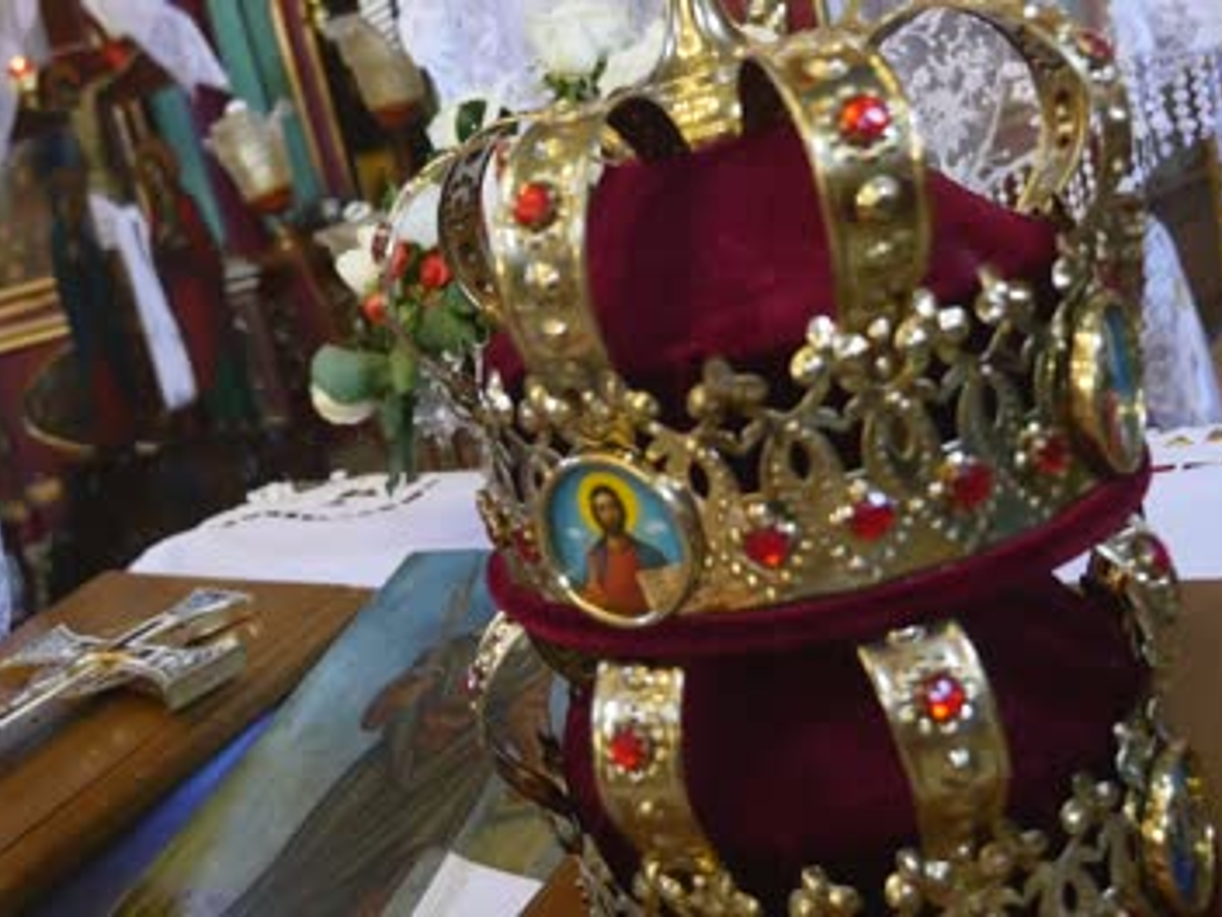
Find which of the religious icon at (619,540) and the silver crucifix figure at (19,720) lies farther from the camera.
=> Farther: the silver crucifix figure
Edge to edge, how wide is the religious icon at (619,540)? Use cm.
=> Around 5 cm, I'd say.
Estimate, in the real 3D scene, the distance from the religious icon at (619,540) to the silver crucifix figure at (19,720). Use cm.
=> About 43 cm apart.
